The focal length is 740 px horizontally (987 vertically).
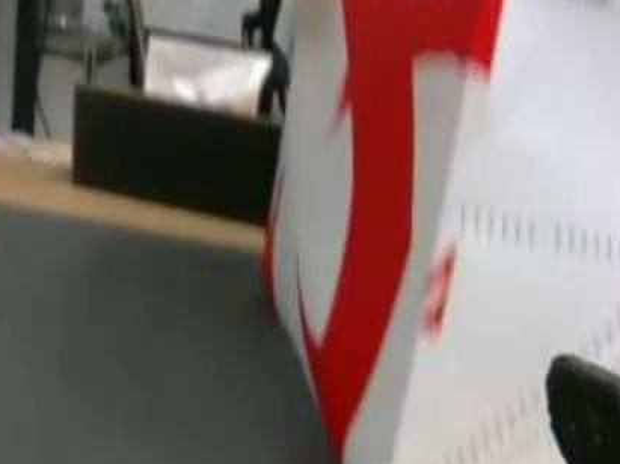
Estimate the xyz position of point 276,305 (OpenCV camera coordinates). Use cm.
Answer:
(-2.2, 3.5, 47.0)

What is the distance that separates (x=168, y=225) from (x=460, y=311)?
444 millimetres

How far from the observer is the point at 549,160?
24.9cm

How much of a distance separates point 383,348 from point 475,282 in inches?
1.51

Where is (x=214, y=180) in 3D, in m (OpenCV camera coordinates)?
(-0.093, -0.037, 0.709)

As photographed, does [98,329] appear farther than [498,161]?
Yes

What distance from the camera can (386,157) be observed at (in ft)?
0.92

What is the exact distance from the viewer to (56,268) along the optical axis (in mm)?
480

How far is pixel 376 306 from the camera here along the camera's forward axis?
280 millimetres

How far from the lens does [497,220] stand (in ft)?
0.81

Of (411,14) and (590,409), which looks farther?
(411,14)

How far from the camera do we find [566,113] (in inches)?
9.80

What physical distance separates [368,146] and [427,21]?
46 millimetres

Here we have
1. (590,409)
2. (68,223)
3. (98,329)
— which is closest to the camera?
(590,409)

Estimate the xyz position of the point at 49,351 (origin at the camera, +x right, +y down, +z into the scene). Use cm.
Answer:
(-13.4, 4.6, 36.1)

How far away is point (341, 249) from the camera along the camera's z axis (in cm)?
31.6

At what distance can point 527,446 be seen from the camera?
0.863ft

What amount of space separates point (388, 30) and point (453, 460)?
4.68 inches

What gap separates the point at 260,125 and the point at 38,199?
0.693 ft

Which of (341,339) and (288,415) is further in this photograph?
(288,415)

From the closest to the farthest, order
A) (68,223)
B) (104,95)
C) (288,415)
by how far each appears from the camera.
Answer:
1. (288,415)
2. (68,223)
3. (104,95)

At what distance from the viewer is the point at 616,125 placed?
9.99 inches

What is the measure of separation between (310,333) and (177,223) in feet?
1.12
